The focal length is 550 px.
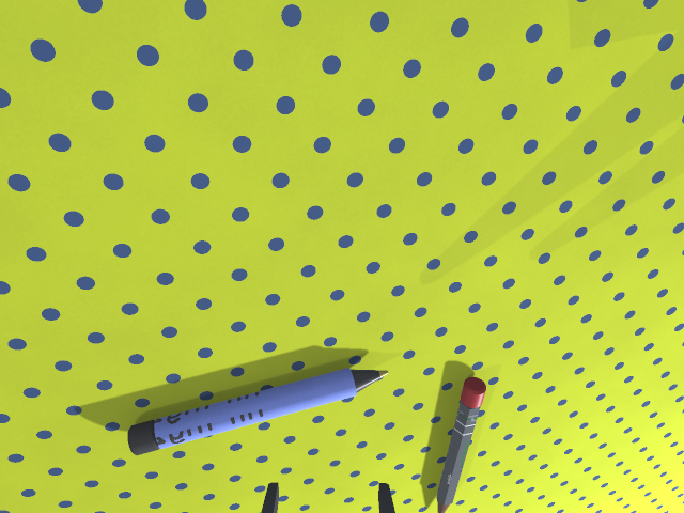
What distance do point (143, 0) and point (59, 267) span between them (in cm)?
7.4

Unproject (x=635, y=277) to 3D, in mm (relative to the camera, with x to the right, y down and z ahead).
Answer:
(113, 8, 213)

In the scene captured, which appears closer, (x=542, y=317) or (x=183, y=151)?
(x=183, y=151)

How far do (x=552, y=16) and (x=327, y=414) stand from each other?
15.6 centimetres

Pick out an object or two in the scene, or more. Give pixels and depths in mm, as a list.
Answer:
- pen (248,409): 190 mm
- pencil (460,440): 237 mm

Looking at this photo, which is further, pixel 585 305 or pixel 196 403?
pixel 585 305

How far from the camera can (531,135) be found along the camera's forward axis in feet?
0.53

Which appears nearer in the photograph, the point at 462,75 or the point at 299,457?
the point at 462,75

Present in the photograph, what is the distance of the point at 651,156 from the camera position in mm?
178

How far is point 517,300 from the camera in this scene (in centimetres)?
20.4

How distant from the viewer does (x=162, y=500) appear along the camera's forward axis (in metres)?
0.22

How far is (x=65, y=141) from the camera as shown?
0.13 m

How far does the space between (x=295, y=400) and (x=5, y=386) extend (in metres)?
0.09

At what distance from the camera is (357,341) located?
19.6 cm

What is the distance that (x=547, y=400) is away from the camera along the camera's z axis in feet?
0.82

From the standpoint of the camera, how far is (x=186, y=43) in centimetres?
12.4

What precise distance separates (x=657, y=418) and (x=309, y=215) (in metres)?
0.24

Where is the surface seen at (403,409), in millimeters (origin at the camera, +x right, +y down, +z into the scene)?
(25, 63, 227)
